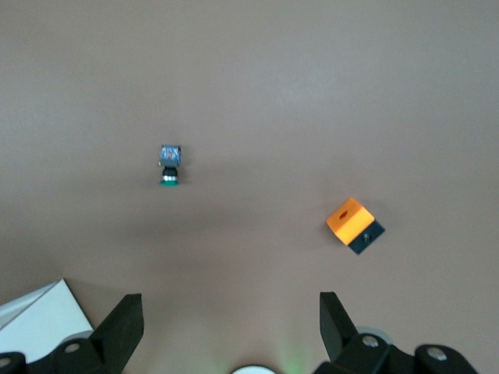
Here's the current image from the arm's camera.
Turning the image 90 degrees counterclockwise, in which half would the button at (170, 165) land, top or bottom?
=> Bottom
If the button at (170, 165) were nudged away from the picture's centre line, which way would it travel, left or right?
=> Left
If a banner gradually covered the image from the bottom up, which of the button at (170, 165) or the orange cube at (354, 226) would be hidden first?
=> The orange cube
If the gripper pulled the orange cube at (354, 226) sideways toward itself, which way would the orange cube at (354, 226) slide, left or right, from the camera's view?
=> Left
